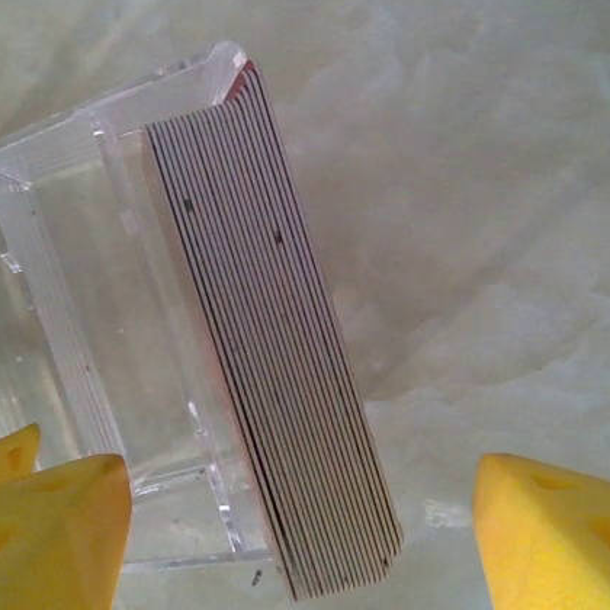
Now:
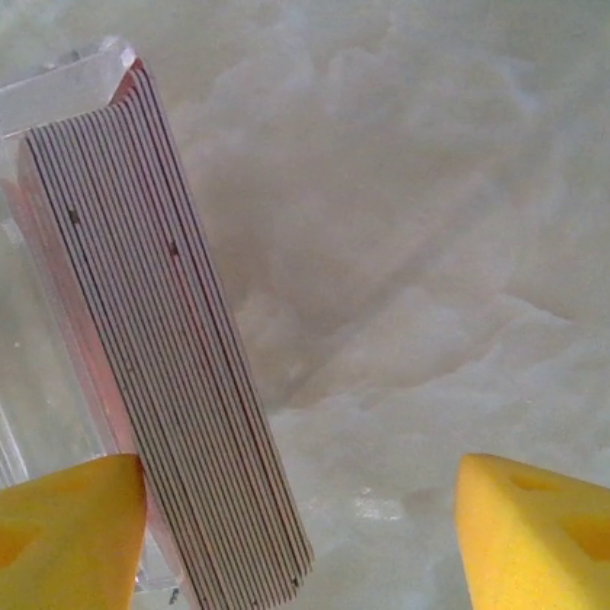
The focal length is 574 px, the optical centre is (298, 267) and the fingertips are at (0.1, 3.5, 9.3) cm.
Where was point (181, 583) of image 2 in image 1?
[274, 557]
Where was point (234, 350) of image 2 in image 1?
[332, 334]
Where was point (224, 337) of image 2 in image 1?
[323, 321]
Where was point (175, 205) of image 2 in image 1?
[280, 196]
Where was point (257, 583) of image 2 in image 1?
[348, 561]
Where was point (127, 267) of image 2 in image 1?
[235, 254]
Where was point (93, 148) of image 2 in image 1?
[208, 142]
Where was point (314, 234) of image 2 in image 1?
[398, 230]
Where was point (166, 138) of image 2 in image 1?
[273, 133]
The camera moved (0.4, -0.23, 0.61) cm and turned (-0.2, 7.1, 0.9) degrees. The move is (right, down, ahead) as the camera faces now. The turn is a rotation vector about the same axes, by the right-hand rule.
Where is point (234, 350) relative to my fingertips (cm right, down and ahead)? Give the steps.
Match in image 1: (332, 334)
Lens distortion: small
Without the rotation = (332, 334) rotated by (0.2, -7.1, -0.9) degrees = (262, 332)
Shift in x = 262 - 234 = 28 px
Pixels from centre = 262 - 298 = -36 px
Depth = (focal length * move right - pixels from centre * move ahead) / shift = (574 * 0.4 - (-36) * 0.61) / 28 = (229.6 - (-21.96)) / 28 = 251.56 / 28 = 9.0 cm
Right of the camera = (x - centre x) * depth / focal length = (234 - 298) * 9.0 / 574 = -1.0 cm
Down from the camera = (y - centre y) * depth / focal length = (350 - 267) * 9.0 / 574 = 1.3 cm
From the fingertips = (right, down, depth) - fingertips = (-1.0, 1.3, 9.0) - (0.1, 3.5, 9.3) = (-1.1, -2.2, -0.3) cm
Would closing now pinch that exact spot? no
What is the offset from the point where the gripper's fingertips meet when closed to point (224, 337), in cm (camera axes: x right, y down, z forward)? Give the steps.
Match in image 1: (323, 321)
Lens distortion: small
Without the rotation = (323, 321) rotated by (0.2, -7.1, -0.9) degrees = (253, 319)
Shift in x = 253 - 224 = 29 px
Pixels from centre = 253 - 298 = -45 px
Depth = (focal length * move right - pixels from centre * move ahead) / shift = (574 * 0.4 - (-45) * 0.61) / 29 = (229.6 - (-27.45)) / 29 = 257.05 / 29 = 8.9 cm
Right of the camera = (x - centre x) * depth / focal length = (224 - 298) * 8.9 / 574 = -1.1 cm
Down from the camera = (y - centre y) * depth / focal length = (337 - 267) * 8.9 / 574 = 1.1 cm
From the fingertips = (right, down, depth) - fingertips = (-1.1, 1.1, 8.9) - (0.1, 3.5, 9.3) = (-1.2, -2.4, -0.4) cm
Would closing now pinch that exact spot? no
